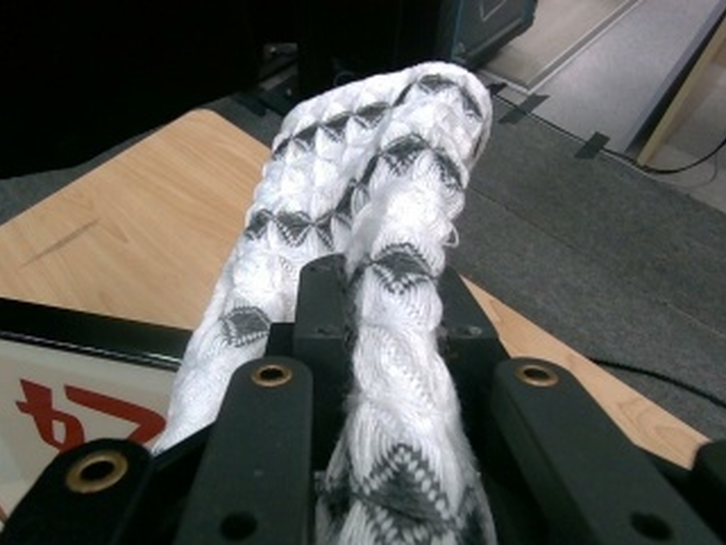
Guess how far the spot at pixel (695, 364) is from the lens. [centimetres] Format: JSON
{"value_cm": 113.5}

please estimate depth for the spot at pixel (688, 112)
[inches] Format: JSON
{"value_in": 57.1}

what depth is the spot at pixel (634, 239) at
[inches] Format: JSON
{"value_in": 52.5}

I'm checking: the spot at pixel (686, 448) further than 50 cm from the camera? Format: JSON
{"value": false}

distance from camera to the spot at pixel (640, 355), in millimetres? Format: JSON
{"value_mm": 1144}

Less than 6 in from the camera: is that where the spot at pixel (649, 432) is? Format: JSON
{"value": false}

